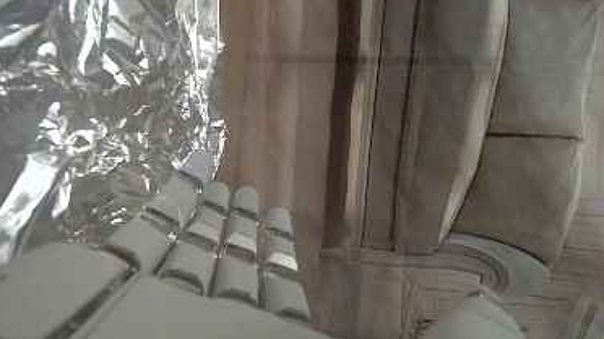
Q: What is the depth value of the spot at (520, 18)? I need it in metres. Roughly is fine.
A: 0.59m.
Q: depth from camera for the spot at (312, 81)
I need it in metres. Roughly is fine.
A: 0.62m.
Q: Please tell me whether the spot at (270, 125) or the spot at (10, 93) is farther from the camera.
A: The spot at (270, 125).
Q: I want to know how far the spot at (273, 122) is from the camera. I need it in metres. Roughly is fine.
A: 0.63m.
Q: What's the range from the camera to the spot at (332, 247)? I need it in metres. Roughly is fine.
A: 0.65m.
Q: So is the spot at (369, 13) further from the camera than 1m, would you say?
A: No.
